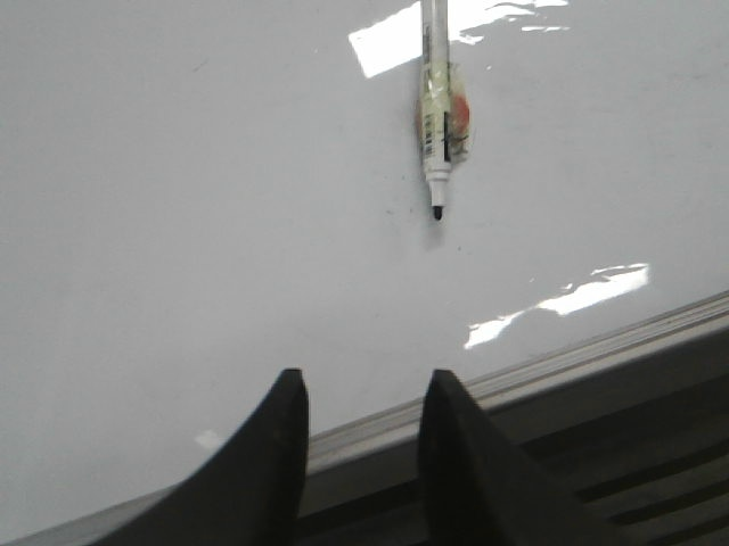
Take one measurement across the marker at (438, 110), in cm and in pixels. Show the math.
Real size ≈ 1.6 cm
Endpoints: (420, 110), (450, 110)
Apparent size = 450 - 420 = 30 px
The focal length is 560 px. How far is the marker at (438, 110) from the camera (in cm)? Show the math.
Distance from the camera = focal length × real size / apparent size = 560 × 1.6 / 30 = 29.9 cm
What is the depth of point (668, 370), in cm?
30.4
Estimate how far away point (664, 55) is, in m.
0.314
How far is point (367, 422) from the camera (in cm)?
30.8
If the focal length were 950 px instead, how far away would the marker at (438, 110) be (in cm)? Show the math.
Distance from the camera = focal length × real size / apparent size = 950 × 1.6 / 30 = 50.7 cm
